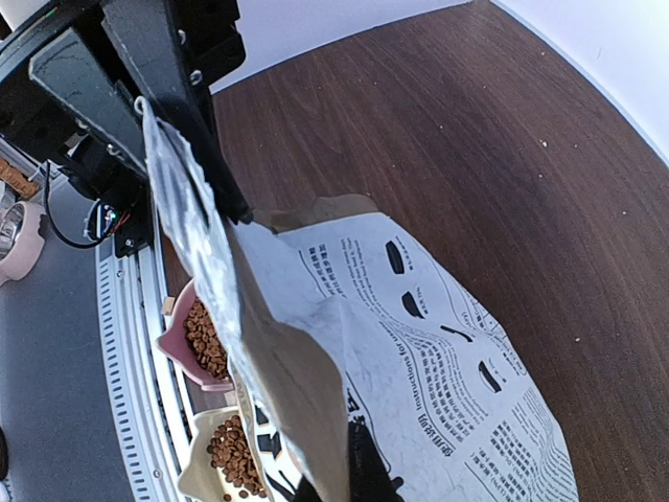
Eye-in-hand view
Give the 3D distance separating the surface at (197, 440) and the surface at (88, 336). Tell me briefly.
approx 263 mm

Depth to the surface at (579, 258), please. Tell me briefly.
About 336 mm from the camera.

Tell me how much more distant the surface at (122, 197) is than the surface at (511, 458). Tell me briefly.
That's about 332 mm.

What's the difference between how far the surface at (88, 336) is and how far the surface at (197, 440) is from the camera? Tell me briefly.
About 125 mm.

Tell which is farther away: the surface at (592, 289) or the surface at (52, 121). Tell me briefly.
The surface at (592, 289), I'd say.

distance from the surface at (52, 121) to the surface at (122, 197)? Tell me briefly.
I'd say 398 mm.

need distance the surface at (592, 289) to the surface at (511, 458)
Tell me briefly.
About 295 mm apart.

